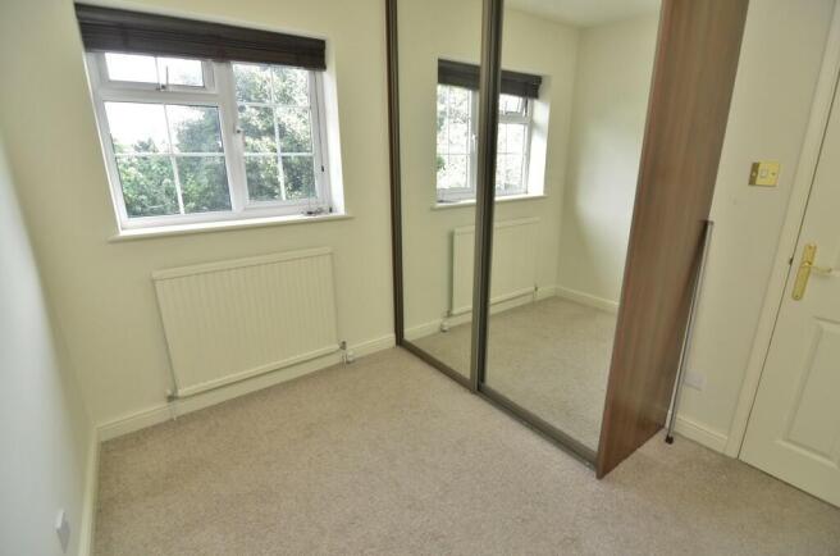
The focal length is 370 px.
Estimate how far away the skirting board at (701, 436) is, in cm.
189.6
